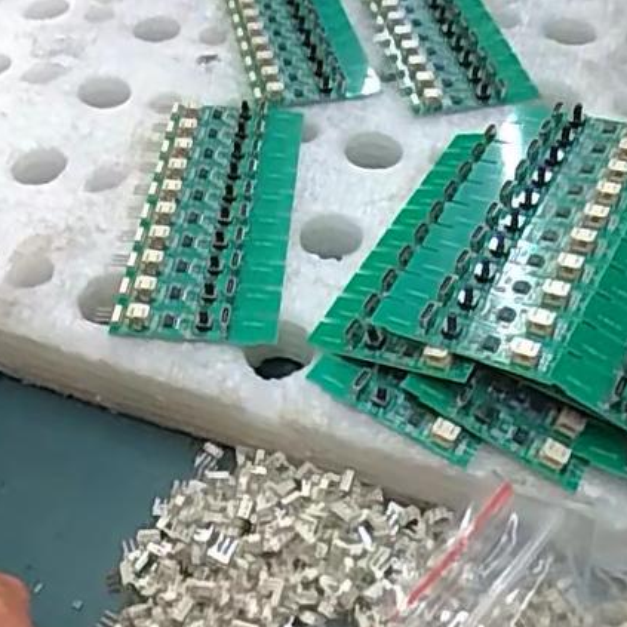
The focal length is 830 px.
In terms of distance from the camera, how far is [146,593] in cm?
27.6

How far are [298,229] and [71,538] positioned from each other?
0.15m

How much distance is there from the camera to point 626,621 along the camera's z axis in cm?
26.2

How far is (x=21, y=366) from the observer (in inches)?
12.71

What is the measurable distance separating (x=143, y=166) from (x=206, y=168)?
0.03 meters

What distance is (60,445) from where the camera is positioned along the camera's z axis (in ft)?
1.05

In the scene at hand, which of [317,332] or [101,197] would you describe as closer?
[317,332]

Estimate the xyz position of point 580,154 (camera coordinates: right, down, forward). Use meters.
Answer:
(0.104, -0.062, 0.330)

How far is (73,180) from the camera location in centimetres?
36.5

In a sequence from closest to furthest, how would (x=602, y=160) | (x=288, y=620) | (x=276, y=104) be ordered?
(x=288, y=620) < (x=602, y=160) < (x=276, y=104)

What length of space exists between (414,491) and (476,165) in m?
0.14

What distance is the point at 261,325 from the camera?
31.2 centimetres

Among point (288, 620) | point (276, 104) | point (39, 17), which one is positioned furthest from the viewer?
point (39, 17)

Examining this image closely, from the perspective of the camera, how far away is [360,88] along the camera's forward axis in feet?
1.34

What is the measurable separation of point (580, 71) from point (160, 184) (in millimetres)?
216

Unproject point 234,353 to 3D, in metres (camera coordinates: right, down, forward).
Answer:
(-0.029, 0.015, 0.304)

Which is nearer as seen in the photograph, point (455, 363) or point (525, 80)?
point (455, 363)

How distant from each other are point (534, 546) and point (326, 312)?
131mm

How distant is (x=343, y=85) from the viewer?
0.41 m

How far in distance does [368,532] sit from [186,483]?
67 millimetres

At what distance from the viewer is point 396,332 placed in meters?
0.29

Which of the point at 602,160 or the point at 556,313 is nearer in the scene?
the point at 556,313

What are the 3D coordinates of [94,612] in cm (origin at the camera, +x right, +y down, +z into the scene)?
(-7.3, 10.0, 27.6)
